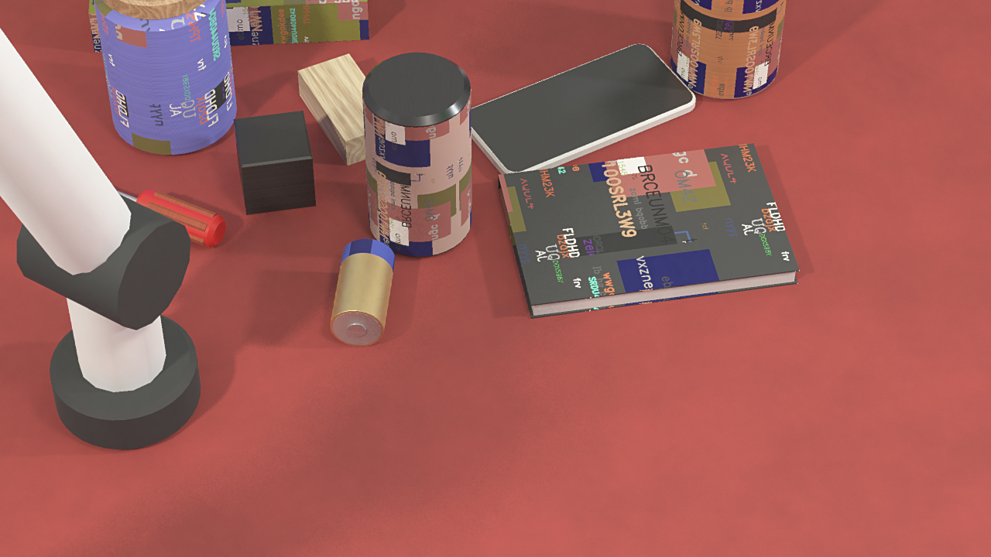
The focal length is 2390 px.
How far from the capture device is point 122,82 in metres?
1.54

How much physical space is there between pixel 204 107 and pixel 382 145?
0.16 m

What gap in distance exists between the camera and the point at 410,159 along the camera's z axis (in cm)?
145.2

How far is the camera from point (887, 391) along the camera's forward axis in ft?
4.74

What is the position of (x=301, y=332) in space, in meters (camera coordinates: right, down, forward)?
(-0.120, 0.033, 1.476)

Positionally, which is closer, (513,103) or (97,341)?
(97,341)

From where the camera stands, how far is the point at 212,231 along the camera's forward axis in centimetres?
151.0

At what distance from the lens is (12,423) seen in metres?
1.43

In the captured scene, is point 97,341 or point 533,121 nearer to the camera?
point 97,341

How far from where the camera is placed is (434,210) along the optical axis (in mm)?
1486

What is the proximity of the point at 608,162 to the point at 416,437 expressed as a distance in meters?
0.25

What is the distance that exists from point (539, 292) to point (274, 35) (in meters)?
0.30

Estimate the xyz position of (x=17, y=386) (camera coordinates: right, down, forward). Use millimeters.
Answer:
(-289, 65, 1446)

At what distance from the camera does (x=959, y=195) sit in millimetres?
1559

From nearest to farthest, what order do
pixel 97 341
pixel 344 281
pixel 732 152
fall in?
pixel 97 341 < pixel 344 281 < pixel 732 152

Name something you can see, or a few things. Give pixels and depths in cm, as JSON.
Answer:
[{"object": "block", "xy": [275, 162], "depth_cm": 151.5}, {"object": "can", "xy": [418, 153], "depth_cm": 144.8}]

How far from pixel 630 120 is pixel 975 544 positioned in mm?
390

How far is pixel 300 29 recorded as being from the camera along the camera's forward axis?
164.9cm
